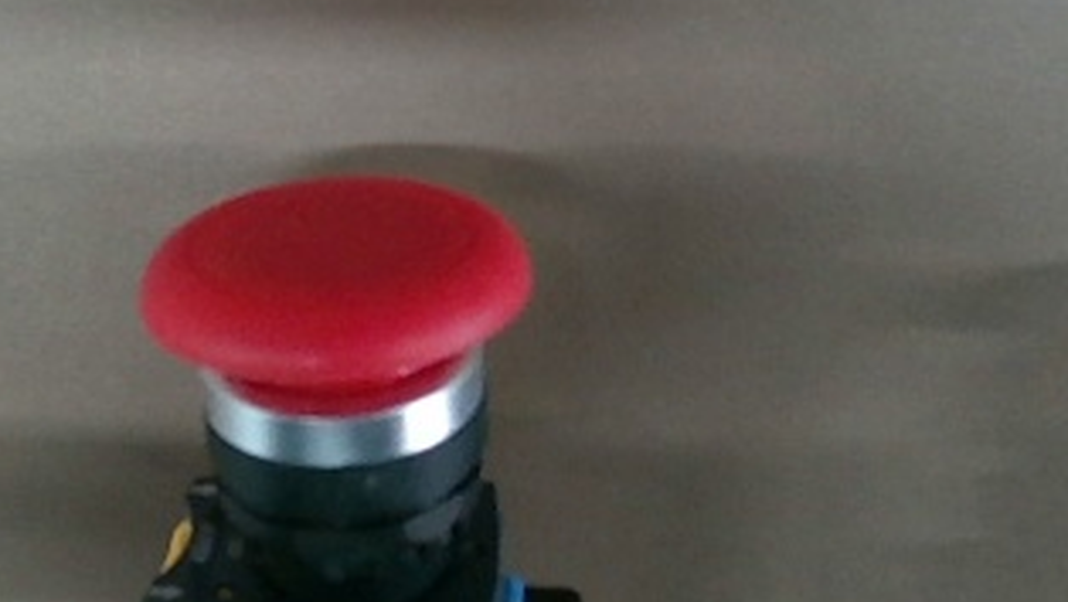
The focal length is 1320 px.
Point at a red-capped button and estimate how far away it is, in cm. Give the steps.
Position in the image: (331, 294)
Edges: (141, 295), (528, 295)
Size in the image = 528 - 141 = 387 px
Actual size ~ 3.9 cm
Depth = focal length * actual size / size in the image = 1320 * 3.9 / 387 = 13.3 cm
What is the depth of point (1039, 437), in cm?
17.8
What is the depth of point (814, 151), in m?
0.168
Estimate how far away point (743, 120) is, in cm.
16.7
